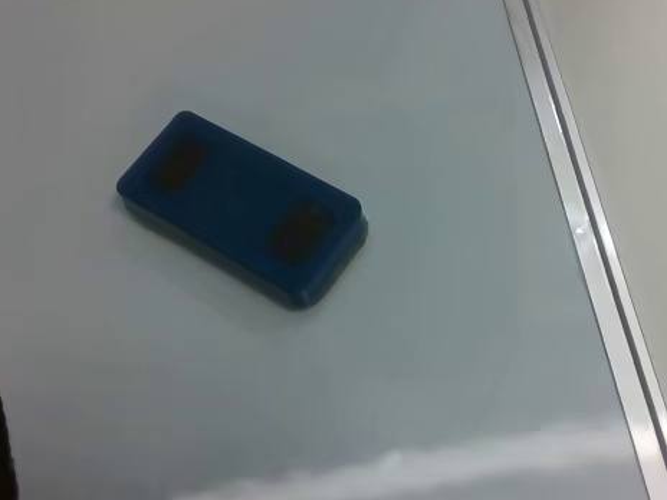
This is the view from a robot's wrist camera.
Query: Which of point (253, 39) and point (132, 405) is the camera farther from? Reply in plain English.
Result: Looks like point (253, 39).
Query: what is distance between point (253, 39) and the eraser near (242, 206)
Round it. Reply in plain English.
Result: roughly 5 in
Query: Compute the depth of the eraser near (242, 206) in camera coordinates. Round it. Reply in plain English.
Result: I'd estimate 16 in.
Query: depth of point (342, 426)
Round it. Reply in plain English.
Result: The camera is 14 in from point (342, 426).
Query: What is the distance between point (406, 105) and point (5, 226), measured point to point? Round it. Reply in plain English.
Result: 8 in
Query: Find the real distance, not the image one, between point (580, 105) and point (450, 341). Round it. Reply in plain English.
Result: About 6 in, straight-line.
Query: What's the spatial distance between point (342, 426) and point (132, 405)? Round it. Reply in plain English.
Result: That's roughly 4 in.
